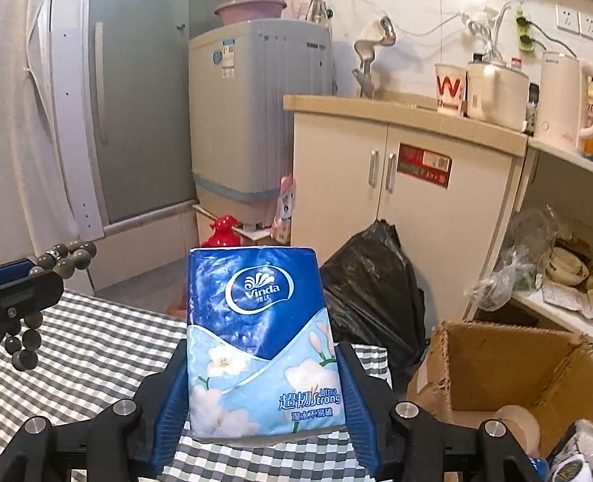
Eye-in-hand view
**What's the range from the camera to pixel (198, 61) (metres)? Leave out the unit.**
1.078

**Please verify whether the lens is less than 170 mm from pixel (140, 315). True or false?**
false

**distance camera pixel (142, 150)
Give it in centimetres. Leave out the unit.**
121.7

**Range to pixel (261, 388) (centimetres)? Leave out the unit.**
9.0

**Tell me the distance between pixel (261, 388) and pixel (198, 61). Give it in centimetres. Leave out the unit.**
130.6

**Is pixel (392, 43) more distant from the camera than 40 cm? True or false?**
true

